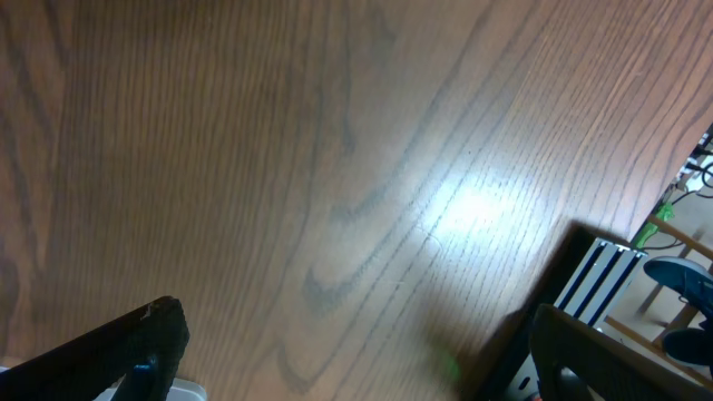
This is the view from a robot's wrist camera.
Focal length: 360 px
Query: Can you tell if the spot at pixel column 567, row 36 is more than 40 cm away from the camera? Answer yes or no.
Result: no
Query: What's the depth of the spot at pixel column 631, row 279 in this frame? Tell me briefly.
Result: The camera is 30.4 cm from the spot at pixel column 631, row 279.
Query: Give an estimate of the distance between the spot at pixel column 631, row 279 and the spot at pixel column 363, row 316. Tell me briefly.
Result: My estimate is 23.0 cm.
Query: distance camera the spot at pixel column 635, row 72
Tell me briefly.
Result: Approximately 26.6 cm.
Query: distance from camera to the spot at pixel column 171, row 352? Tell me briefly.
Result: Looks like 8.9 cm.
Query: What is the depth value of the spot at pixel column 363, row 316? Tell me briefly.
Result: Estimated at 31.1 cm.
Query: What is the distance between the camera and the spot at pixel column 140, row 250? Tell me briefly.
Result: Depth: 26.1 cm.
